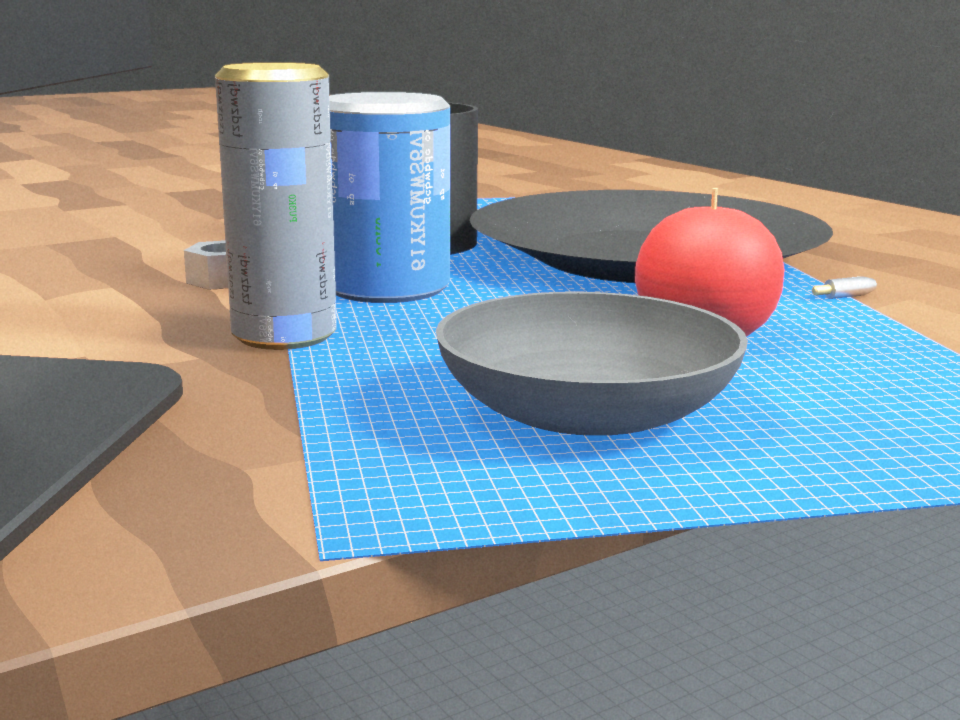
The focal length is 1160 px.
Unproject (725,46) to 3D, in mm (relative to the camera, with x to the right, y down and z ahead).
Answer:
(739, -944, 3496)

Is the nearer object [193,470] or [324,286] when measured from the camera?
[193,470]

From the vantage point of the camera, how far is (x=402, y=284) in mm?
648

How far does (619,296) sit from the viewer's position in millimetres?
539

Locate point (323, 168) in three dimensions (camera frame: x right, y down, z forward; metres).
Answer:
(-0.075, -0.092, 0.555)

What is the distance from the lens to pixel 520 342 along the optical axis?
20.95 inches

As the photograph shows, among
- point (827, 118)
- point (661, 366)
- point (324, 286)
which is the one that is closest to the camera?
point (661, 366)

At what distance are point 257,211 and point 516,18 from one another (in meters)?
3.462

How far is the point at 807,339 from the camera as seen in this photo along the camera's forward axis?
59.5 centimetres

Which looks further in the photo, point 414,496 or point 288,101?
point 288,101

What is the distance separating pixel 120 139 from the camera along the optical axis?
128.8cm

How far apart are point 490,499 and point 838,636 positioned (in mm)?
1541

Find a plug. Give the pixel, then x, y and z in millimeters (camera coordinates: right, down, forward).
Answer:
(845,287), at (209, -42, 665)

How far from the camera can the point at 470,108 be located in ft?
2.576

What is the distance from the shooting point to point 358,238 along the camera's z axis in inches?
25.20

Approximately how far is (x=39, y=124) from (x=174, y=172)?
1.406 ft

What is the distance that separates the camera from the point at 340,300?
659 mm

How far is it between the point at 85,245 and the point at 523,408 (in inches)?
18.11
